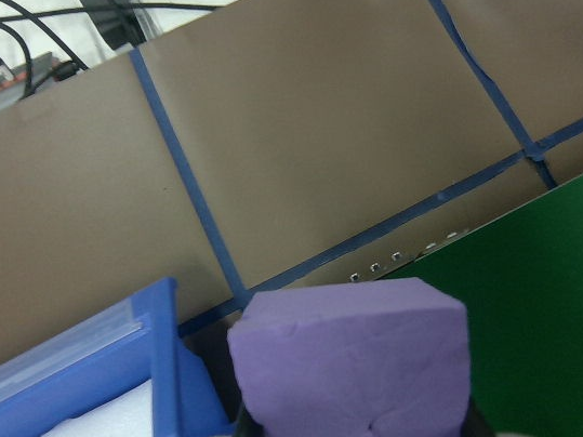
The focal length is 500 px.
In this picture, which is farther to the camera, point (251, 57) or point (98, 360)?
point (251, 57)

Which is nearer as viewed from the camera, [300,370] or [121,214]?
[300,370]

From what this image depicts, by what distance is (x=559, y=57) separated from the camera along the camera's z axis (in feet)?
1.282

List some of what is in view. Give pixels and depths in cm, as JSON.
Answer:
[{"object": "block", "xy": [356, 381], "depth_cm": 12.5}]

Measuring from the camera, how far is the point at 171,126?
41.7 cm

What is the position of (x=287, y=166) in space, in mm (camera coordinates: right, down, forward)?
(-3, -41, 396)

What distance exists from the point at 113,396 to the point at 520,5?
1.409 ft

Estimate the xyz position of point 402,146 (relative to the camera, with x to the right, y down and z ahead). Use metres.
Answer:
(0.087, -0.056, 0.388)

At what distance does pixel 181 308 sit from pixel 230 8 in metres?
0.259

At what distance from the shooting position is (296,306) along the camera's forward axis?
13.8 centimetres

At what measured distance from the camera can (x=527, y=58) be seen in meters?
0.394

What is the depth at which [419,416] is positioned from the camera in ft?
0.409

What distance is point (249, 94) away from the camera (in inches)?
16.39

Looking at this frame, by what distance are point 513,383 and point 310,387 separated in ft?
0.622

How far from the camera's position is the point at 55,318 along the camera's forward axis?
1.266 feet

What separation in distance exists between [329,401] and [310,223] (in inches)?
10.18

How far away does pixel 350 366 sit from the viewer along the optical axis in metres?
0.125

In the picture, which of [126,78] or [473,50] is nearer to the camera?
[473,50]
